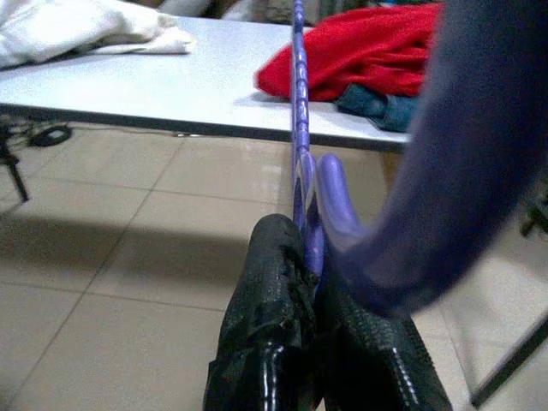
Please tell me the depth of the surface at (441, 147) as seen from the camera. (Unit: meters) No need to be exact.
0.07 m

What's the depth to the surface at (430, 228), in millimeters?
66 mm

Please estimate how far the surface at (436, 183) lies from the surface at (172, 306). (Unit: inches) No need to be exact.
40 in

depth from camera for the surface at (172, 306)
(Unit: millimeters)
977 mm

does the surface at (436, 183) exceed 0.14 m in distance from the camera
no

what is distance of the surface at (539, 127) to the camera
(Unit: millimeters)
63 mm

